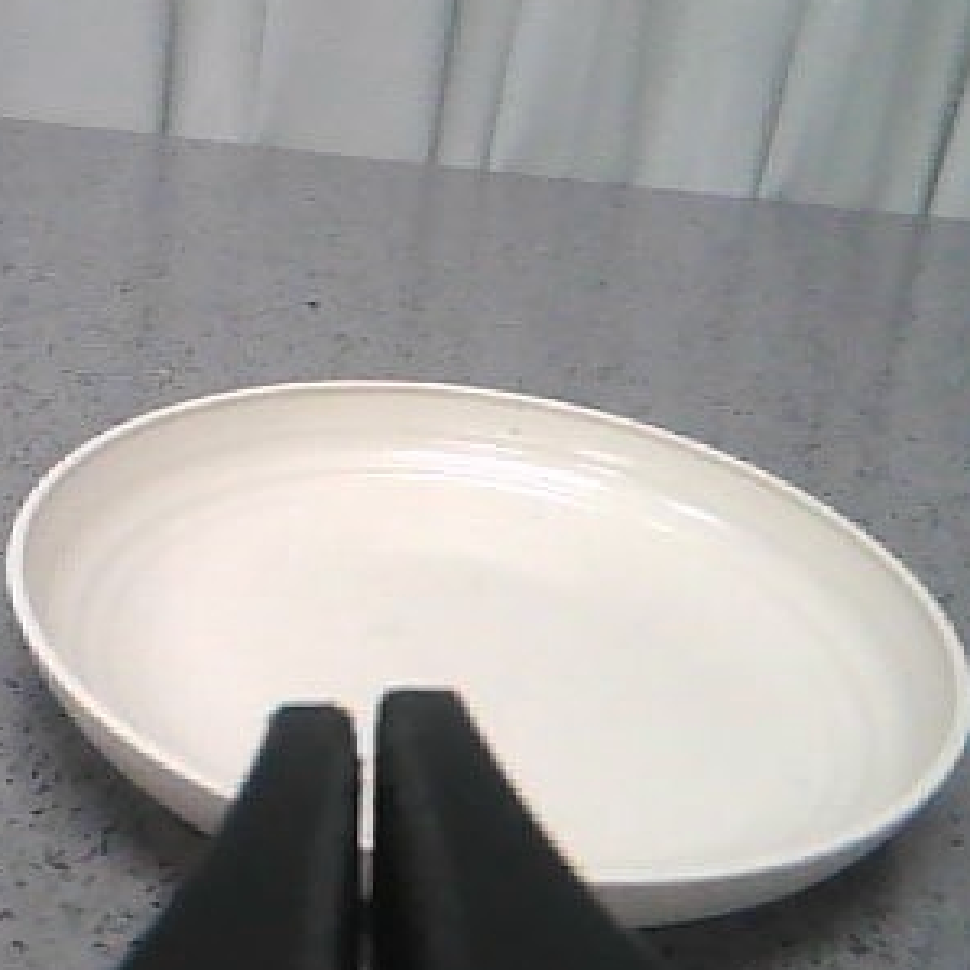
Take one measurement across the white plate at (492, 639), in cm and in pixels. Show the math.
True size ≈ 18.8 cm
Edge pixels: (15, 534), (965, 744)
Size in the image = √((965 - 15)² + (744 - 534)²) = 973 px
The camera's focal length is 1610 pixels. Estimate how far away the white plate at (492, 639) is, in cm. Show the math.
Distance = focal length × true size / size in the image = 1610 × 18.8 / 973 = 31.1 cm
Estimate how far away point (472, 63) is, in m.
0.762
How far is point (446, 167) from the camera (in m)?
0.767
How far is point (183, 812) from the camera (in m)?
0.274
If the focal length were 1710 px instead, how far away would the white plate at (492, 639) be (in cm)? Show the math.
Distance = focal length × true size / size in the image = 1710 × 18.8 / 973 = 33.0 cm
